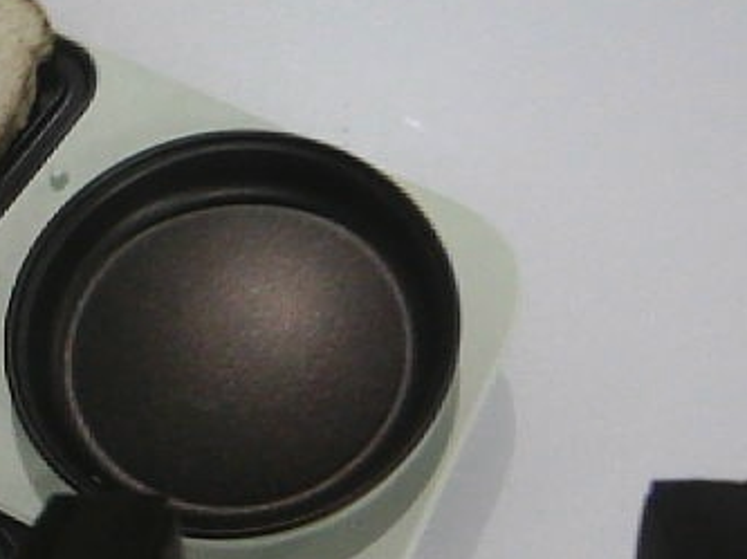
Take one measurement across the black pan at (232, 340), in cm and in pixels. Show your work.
Physical size ≈ 16.2 cm
Edges: (33, 247), (436, 413)
Size in pixels = √((436 - 33)² + (413 - 247)²) = 436 px
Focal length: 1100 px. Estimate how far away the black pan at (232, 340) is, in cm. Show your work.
Depth = focal length × physical size / size in pixels = 1100 × 16.2 / 436 = 40.9 cm
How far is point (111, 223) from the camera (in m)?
0.432
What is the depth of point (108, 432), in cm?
39.6
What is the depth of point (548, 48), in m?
0.581
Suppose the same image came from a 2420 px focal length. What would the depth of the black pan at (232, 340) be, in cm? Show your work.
Depth = focal length × physical size / size in pixels = 2420 × 16.2 / 436 = 89.9 cm
